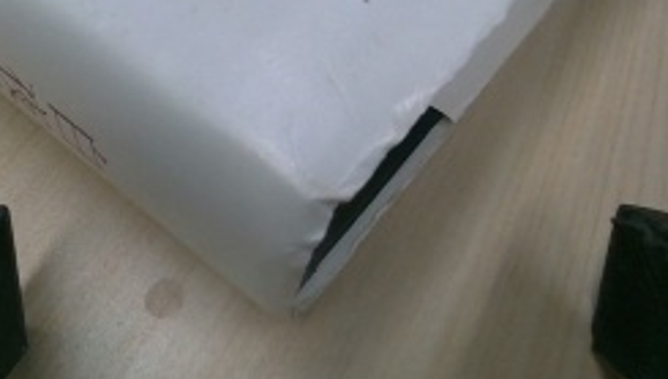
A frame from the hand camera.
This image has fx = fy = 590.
Relative to the camera, pixel (x=39, y=214) sits at a depth of 9.9 cm.
The depth at the book at (x=216, y=36) is 7.3 cm.
Taking depth into account, the book at (x=216, y=36) and pixel (x=344, y=170) are 2.4 cm apart.
The depth at pixel (x=344, y=170) is 6.7 cm.
From where the picture was taken, pixel (x=134, y=216) is about 10.1 cm away.
As for pixel (x=415, y=317) and pixel (x=396, y=72), the farther away is pixel (x=415, y=317).
The distance between the camera and pixel (x=535, y=189) comes out to 11.5 cm.
The camera is separated from pixel (x=121, y=377) by 8.9 cm.
